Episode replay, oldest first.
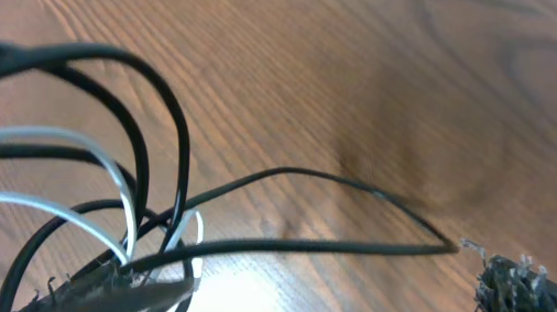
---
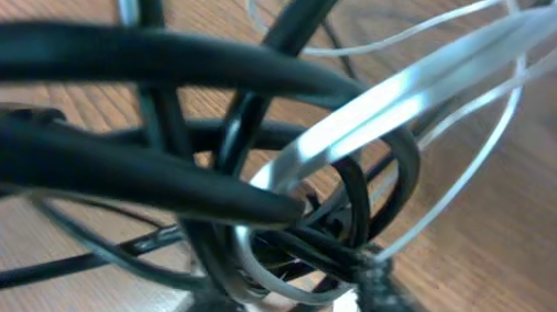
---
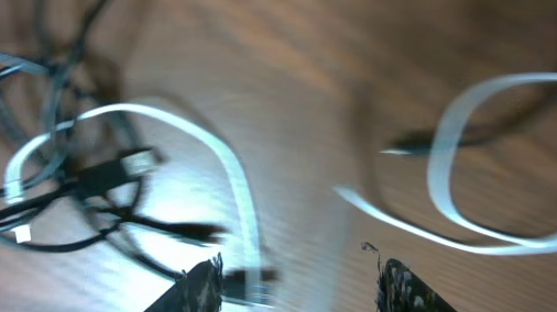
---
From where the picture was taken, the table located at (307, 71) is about 7.8 inches away.
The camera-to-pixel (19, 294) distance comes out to 8.9 inches.
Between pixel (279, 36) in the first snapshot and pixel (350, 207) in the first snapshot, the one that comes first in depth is pixel (350, 207) in the first snapshot.
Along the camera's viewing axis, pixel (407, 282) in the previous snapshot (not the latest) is 10.0 inches out.
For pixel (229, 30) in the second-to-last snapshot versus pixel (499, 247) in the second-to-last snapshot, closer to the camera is pixel (499, 247) in the second-to-last snapshot.
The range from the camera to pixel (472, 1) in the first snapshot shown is 11.9 inches.
